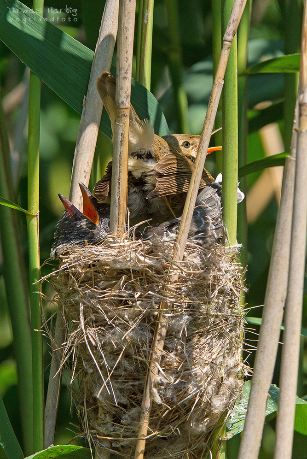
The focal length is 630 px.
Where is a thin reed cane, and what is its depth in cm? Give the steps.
Position in the image: (186, 222)
Opposite edges: (134, 458), (237, 0)
Span in pixels = sqrt((237 - 134)^2 + (458 - 0)^2) = 469 px
Actual span: about 18.8 cm
Distance = focal length * actual span / span in pixels = 630 * 18.8 / 469 = 25.3 cm
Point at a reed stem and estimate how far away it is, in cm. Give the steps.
Position in the image: (36, 261)
Opposite edges: (33, 7), (39, 449)
Span in pixels = sqrt((39 - 33)^2 + (449 - 7)^2) = 442 px
Actual span: about 20.8 cm
Distance = focal length * actual span / span in pixels = 630 * 20.8 / 442 = 29.6 cm
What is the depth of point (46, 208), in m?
0.440
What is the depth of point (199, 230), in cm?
30.1
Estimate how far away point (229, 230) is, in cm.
27.1
